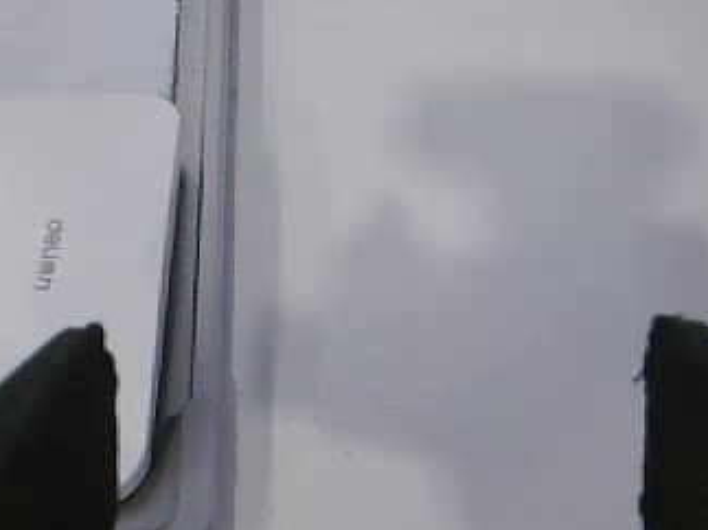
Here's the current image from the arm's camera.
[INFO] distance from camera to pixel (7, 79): 14.6 inches
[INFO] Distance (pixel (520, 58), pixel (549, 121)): 1.2 inches
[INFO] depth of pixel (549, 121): 14.4 inches
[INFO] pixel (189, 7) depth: 15.1 inches
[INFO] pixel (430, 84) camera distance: 14.7 inches
